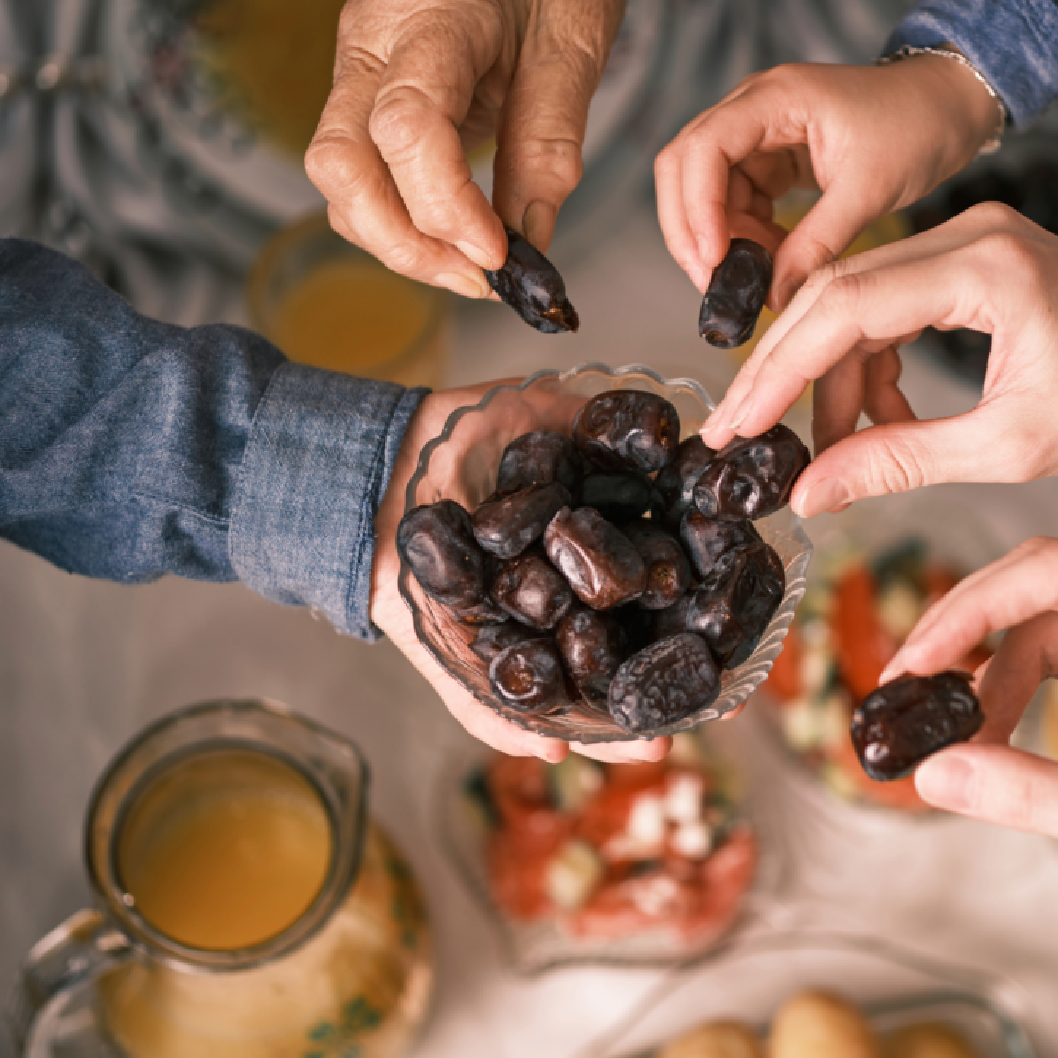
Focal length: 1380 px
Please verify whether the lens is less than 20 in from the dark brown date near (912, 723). Yes.
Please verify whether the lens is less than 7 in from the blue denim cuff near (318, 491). No.
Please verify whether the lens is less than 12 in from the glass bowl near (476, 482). No.
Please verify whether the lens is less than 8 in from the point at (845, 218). No.
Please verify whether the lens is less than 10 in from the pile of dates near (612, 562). No.
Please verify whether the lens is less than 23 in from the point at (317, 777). Yes.
